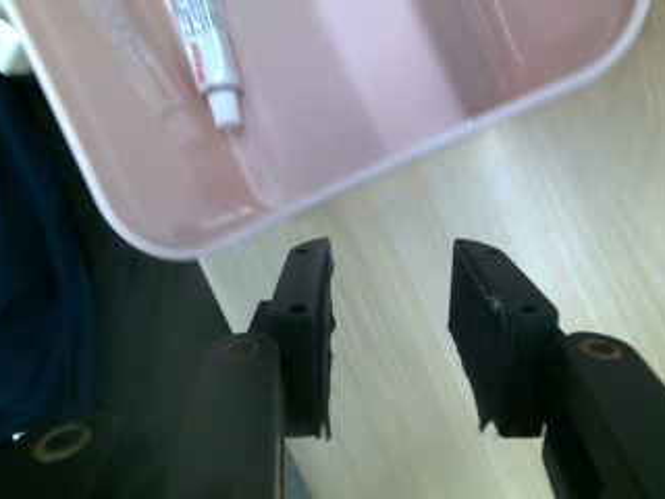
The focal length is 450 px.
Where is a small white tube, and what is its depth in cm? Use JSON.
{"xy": [206, 57], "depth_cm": 22.6}
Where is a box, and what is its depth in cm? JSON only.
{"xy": [350, 156], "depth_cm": 24.2}
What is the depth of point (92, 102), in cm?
14.2
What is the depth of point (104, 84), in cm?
15.4
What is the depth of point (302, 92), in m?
0.240
